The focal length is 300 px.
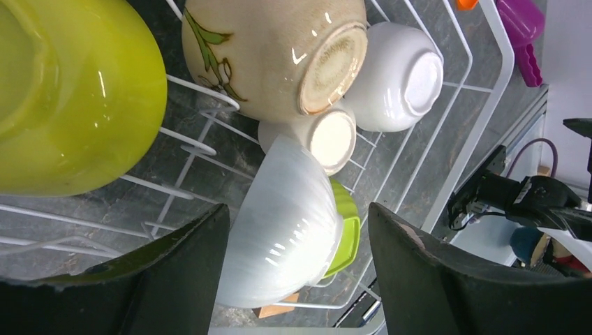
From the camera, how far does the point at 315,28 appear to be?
0.146 metres

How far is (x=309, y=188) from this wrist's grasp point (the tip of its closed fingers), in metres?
0.024

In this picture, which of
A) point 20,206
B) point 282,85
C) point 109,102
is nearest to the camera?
point 109,102

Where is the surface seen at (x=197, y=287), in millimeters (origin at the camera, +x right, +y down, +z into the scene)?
(-34, 40, 100)

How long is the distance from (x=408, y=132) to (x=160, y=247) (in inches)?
15.04

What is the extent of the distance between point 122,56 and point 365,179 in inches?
12.74

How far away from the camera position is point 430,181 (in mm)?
501

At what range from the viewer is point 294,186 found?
0.544 feet

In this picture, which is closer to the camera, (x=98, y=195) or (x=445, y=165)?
(x=98, y=195)

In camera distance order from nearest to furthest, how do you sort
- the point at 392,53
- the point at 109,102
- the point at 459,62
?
the point at 109,102, the point at 392,53, the point at 459,62

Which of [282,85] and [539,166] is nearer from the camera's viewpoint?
[282,85]

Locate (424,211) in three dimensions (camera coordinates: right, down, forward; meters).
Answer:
(0.214, 0.074, 0.522)

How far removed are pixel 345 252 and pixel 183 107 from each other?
0.662 ft

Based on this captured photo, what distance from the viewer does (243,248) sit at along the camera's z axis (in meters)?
0.151

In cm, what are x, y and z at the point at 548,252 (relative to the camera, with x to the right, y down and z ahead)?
(67.7, 23.1, 81.6)

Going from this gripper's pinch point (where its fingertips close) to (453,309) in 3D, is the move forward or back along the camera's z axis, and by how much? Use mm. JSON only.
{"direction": "back", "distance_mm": 86}

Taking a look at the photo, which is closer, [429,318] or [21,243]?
[429,318]

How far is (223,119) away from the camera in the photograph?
0.847ft

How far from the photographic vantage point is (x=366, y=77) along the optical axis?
271 millimetres

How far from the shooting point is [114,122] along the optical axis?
0.126 m

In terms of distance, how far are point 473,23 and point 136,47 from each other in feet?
1.536

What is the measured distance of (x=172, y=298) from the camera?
0.266ft

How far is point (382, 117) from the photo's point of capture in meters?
0.285

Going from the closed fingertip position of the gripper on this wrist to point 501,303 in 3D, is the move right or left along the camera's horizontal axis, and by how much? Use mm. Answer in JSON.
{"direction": "right", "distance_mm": 35}

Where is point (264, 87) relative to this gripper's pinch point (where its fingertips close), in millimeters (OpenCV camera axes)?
(-17, -61, 8)

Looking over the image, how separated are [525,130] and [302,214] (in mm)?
740

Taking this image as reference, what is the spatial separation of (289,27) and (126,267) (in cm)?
12.1
